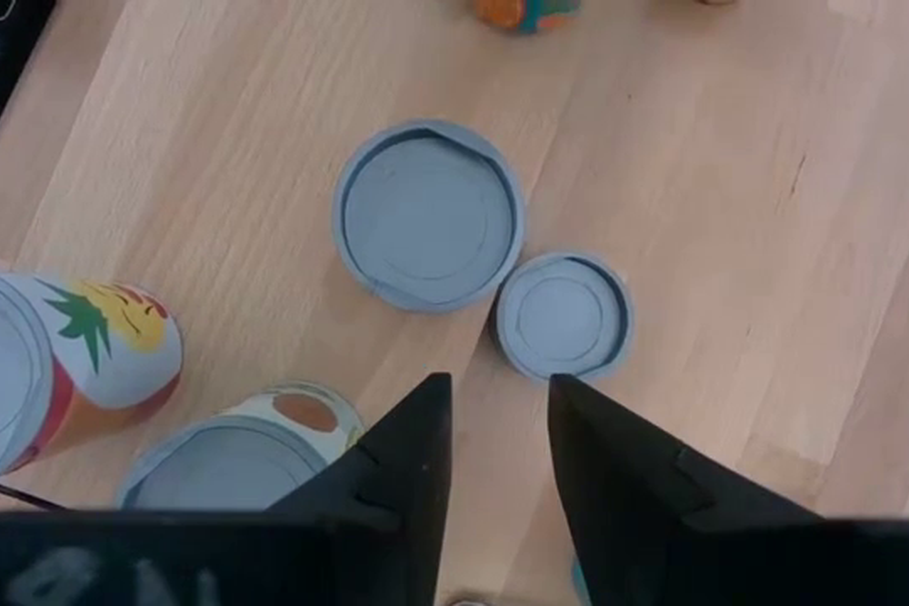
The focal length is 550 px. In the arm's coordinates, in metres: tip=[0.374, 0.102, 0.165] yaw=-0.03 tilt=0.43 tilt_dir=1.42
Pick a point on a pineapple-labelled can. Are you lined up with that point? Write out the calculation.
Pineapple-labelled can: at (47, 356)
Spot straight below the gripper: (449, 363)
Gap right in the image ≈ -0.118 m
Gap up in the image ≈ 0.006 m
Image right, in the arm's axes = (cos(yaw), sin(yaw)) = (cos(-0.03), sin(-0.03)) = (1.000, -0.030)
Image up, in the arm's axes = (-sin(yaw), cos(yaw)) = (0.030, 1.000)
Move = gap right × image right + gap up × image up = -0.118 × (1.000, -0.030) + 0.006 × (0.030, 1.000) = (-0.118, 0.010) m
New position = tip + move = (0.374, 0.102) + (-0.118, 0.010) = (0.256, 0.112) m
Length of the move = √((-0.118)² + 0.010²) = 0.118 m
Lined up (within 0.02 m)? 0.118 ≥ 0.02, so no
